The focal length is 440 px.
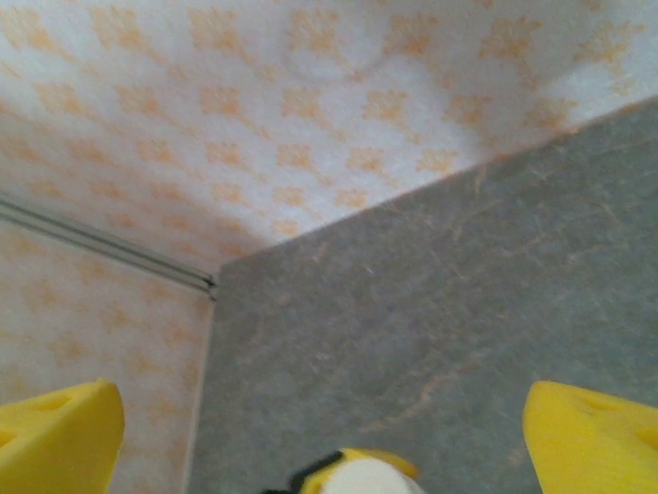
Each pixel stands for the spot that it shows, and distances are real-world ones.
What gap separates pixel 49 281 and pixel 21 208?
0.126 m

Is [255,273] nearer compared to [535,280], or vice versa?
[535,280]

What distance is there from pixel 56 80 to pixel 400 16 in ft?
1.239

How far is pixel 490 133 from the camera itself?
0.529 m

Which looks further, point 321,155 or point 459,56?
point 321,155

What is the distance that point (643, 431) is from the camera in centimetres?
7.1

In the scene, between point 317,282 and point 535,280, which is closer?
point 535,280

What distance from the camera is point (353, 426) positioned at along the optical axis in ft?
1.837

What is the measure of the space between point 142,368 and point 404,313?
51.5 cm

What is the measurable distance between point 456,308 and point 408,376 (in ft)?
0.333

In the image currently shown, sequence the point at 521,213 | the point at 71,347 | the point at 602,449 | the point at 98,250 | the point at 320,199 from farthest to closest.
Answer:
the point at 98,250
the point at 71,347
the point at 320,199
the point at 521,213
the point at 602,449

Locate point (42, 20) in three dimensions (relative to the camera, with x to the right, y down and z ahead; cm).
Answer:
(-27.7, -21.8, 41.1)

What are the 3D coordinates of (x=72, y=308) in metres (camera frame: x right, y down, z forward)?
(-0.435, 0.104, 0.734)

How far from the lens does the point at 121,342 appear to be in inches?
30.91

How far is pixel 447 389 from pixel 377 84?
1.136 ft

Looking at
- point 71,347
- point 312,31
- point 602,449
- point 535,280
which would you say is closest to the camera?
point 602,449

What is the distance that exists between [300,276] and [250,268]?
0.460 feet

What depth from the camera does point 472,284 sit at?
1.722ft

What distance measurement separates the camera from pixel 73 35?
0.425 meters

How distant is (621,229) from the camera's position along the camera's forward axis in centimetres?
44.1

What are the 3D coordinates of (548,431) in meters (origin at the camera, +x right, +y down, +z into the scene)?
(0.043, 0.036, 0.086)

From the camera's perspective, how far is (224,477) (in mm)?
674

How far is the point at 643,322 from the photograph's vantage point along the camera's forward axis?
0.402 m
